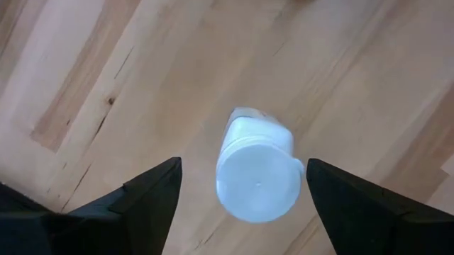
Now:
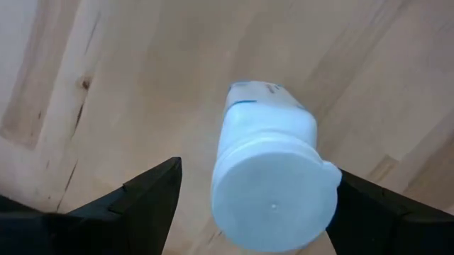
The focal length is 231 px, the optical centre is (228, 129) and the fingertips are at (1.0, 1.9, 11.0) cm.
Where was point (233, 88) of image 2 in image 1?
[236, 109]
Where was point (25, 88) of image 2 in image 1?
[61, 101]
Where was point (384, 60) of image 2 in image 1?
[344, 98]
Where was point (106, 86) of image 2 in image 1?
[129, 102]
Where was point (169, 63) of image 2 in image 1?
[180, 89]
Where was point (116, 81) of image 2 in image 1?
[136, 100]
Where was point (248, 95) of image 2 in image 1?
[247, 113]
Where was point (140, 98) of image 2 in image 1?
[153, 114]
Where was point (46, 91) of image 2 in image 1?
[78, 104]
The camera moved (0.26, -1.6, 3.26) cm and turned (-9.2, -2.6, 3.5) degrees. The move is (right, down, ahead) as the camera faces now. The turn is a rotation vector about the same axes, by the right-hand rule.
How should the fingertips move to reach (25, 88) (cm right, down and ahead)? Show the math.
In image 1: (61, 101)
Lens distortion: small
Corrected for the turn = (61, 101) rotated by (9.2, 2.6, -3.5) degrees = (69, 74)
Disparity in x = 69 - 25 = 44 px
Pixels from centre = 69 - 228 = -159 px
Depth = (focal length · move right - pixels from centre · move ahead) / disparity = (231 · 0.26 - (-159) · 3.26) / 44 = (60.06 - (-518.34)) / 44 = 578.4 / 44 = 13.1 cm
Right of the camera ≈ -11.7 cm
Down from the camera ≈ -2.3 cm
Offset = (right, down, depth) - fingertips = (-11.7, -2.3, 13.1) - (1.0, 1.9, 11.0) = (-12.7, -4.2, 2.1) cm
Would the fingertips close on that exact spot? no
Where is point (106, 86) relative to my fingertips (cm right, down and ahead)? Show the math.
In image 1: (129, 102)
Lens distortion: small
Corrected for the turn = (129, 102) rotated by (9.2, 2.6, -3.5) degrees = (136, 70)
Disparity in x = 136 - 106 = 30 px
Pixels from centre = 136 - 228 = -92 px
Depth = (focal length · move right - pixels from centre · move ahead) / disparity = (231 · 0.26 - (-92) · 3.26) / 30 = (60.06 - (-299.92)) / 30 = 359.98 / 30 = 12.0 cm
Right of the camera = (x - centre x) · depth / focal length = (106 - 228) · 12.0 / 231 = -6.3 cm
Down from the camera = (y - centre y) · depth / focal length = (86 - 129) · 12.0 / 231 = -2.2 cm
Offset = (right, down, depth) - fingertips = (-6.3, -2.2, 12.0) - (1.0, 1.9, 11.0) = (-7.3, -4.1, 1.0) cm
Would the fingertips close on that exact spot? no
